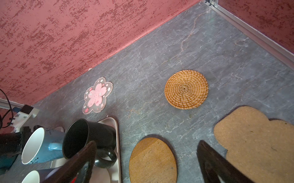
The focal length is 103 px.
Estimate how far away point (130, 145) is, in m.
0.273
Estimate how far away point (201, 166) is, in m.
0.089
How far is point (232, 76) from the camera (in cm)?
23.8
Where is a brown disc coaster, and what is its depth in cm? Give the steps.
Position in the image: (152, 159)
Edge pixels: (129, 160), (176, 160)
Span in pixels = 176 − 129 = 47 px
Real span ≈ 10.8 cm
Depth = focal length × real span / span in pixels = 103 × 10.8 / 47 = 23.7 cm
